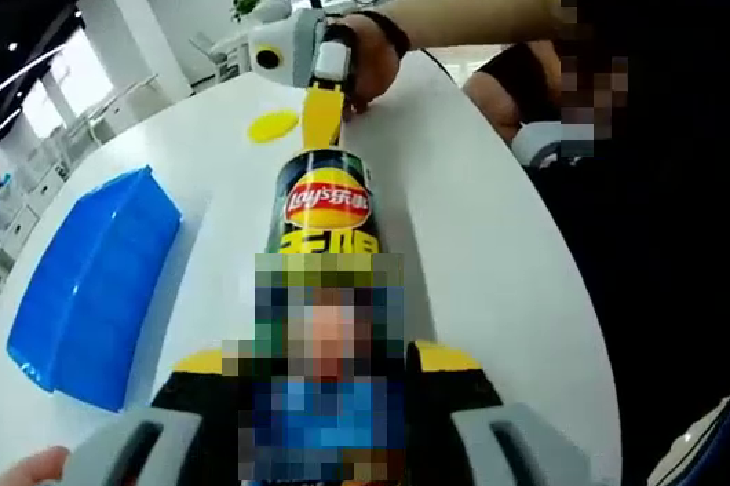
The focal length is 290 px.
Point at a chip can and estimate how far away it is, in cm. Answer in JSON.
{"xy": [322, 211], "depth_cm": 13.1}
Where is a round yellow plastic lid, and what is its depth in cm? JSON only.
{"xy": [270, 127], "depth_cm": 37.5}
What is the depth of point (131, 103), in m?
2.728
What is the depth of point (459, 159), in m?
0.231
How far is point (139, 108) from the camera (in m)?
2.862
